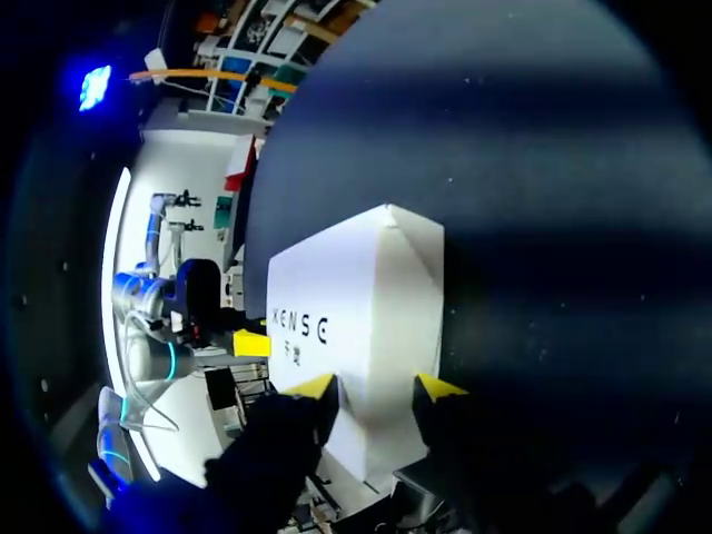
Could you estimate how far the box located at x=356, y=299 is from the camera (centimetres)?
10.0 centimetres
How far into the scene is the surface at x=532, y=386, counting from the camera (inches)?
3.2 inches
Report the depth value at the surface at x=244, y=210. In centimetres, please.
118.0 centimetres
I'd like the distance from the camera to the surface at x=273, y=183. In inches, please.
17.8 inches
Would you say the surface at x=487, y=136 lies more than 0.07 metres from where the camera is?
yes
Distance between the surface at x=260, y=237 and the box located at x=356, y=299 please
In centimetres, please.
48.0 centimetres
